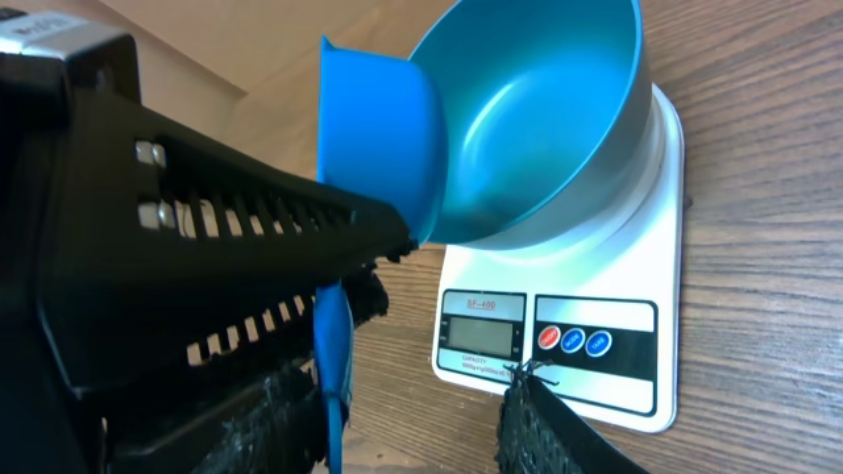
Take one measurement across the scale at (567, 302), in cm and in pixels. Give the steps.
Real span ≈ 14.9 cm
Edges: (447, 252), (680, 259)
Apparent span = √((680 − 447)² + (259 − 252)²) = 233 px
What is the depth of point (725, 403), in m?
0.197
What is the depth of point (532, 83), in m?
0.285
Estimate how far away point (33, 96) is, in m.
0.075
